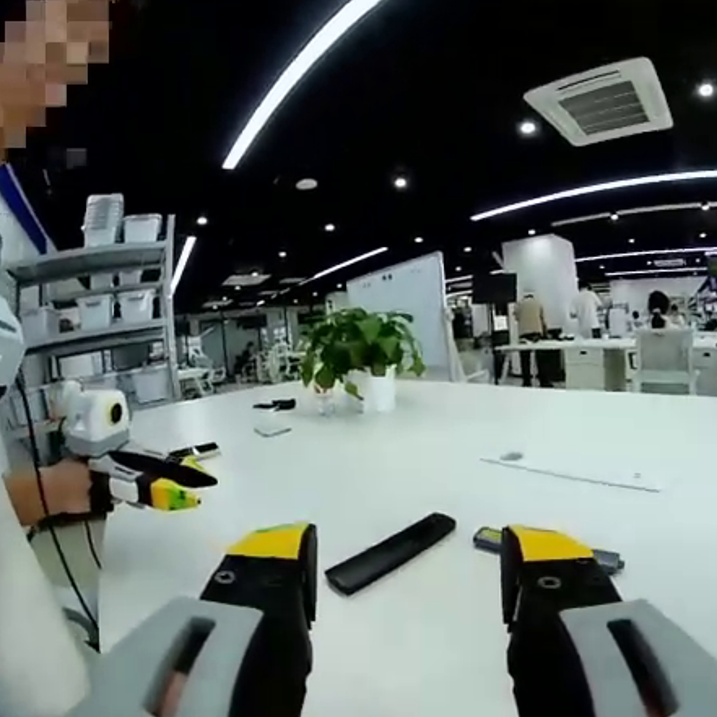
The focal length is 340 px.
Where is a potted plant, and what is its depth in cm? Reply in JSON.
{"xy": [351, 342], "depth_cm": 85.8}
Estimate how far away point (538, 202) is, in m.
3.915
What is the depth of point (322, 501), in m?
0.441
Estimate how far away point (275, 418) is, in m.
0.985
